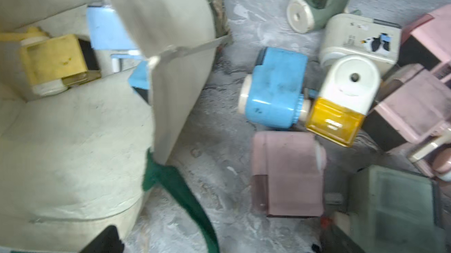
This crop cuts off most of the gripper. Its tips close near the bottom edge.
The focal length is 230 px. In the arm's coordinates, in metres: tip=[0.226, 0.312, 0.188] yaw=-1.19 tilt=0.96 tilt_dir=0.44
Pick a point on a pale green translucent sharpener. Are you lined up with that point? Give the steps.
Pale green translucent sharpener: pixel (395, 213)
Where the gripper would land if lowered vertically: (240, 242)
Error right in the picture ≈ 0.138 m
Error up in the picture ≈ 0.021 m
Picture right, in the arm's axes = (cos(yaw), sin(yaw)) = (cos(-1.19), sin(-1.19)) = (0.372, -0.928)
Picture up, in the arm's axes = (-sin(yaw), cos(yaw)) = (0.928, 0.372)
Move = error right × picture right + error up × picture up = 0.138 × (0.372, -0.928) + 0.021 × (0.928, 0.372) = (0.071, -0.120) m
New position = tip + move = (0.226, 0.312) + (0.071, -0.120) = (0.297, 0.192) m
Distance to move = √(0.071² + (-0.120)²) = 0.139 m
Lined up (within 0.02 m)? 0.139 ≥ 0.02, so no
